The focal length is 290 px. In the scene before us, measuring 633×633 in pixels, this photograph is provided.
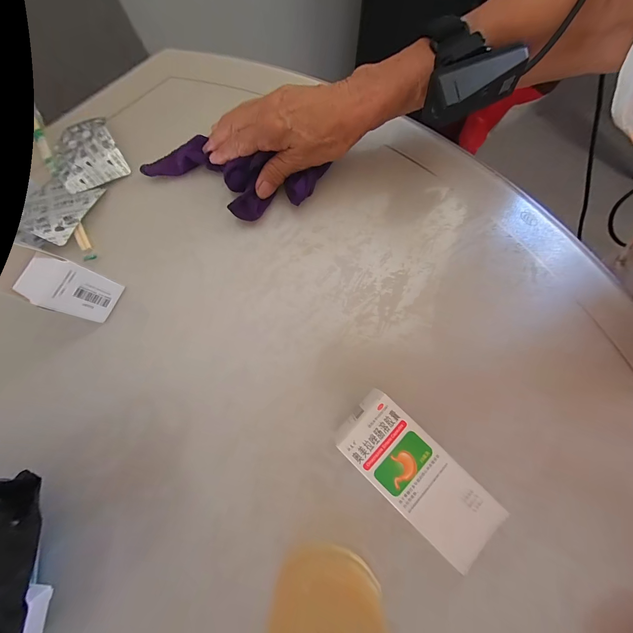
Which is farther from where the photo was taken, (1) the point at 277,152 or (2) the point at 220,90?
(2) the point at 220,90

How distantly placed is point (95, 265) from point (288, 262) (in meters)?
0.193

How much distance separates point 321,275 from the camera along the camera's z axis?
0.284 meters

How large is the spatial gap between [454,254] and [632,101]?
0.151m

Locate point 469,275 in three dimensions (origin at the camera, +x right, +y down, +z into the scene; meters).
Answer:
(0.150, -0.041, 0.282)

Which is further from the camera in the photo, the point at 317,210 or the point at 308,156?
the point at 317,210

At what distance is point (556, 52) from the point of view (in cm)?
24.0

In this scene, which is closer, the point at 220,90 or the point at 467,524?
the point at 467,524

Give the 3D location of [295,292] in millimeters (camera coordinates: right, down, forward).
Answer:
(-21, -23, 280)

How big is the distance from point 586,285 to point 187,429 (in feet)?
1.302

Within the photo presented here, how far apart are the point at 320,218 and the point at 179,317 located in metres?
0.174

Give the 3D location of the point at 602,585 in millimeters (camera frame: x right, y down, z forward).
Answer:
(229, 215, 229)

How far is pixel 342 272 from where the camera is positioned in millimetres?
284

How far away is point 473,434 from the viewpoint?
24.6cm

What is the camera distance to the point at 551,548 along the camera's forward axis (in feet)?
0.764

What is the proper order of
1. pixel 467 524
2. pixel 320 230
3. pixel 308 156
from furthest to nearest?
pixel 320 230 → pixel 308 156 → pixel 467 524

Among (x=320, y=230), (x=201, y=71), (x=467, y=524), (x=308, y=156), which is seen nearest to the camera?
(x=467, y=524)

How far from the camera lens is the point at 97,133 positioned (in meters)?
0.304

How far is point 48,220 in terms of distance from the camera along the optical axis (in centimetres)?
28.4

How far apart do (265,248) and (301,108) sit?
126mm

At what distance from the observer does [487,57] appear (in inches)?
8.33

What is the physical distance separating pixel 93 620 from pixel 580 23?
620 mm

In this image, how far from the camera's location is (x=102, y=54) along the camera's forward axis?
1.431 feet
